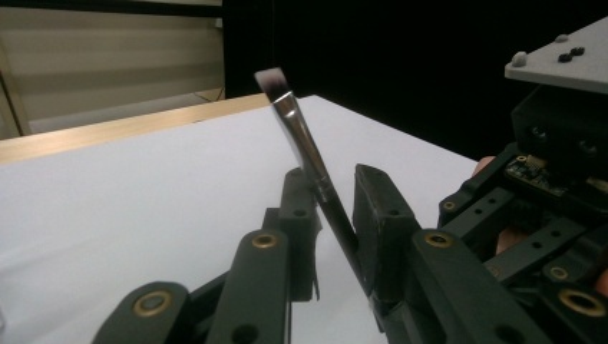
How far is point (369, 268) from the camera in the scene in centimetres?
8.4

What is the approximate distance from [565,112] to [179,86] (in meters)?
1.758

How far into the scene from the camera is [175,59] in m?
1.562

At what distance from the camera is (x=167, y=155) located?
36.8cm

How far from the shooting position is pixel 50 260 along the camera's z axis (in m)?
0.225

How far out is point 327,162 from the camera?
1.367ft

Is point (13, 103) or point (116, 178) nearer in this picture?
point (116, 178)

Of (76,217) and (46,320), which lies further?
(76,217)

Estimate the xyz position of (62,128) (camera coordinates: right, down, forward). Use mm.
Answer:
(-1015, -184, 1293)

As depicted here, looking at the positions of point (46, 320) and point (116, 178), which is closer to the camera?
point (46, 320)

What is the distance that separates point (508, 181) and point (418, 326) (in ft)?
0.412

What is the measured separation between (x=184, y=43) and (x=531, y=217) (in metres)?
1.717

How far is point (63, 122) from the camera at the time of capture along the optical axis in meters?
1.292

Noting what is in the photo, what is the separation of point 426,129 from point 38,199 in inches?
38.93

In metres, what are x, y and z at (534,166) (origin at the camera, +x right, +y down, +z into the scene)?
(0.115, -0.003, 0.154)

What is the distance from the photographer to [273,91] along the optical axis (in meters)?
0.073

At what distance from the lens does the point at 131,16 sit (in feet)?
4.303
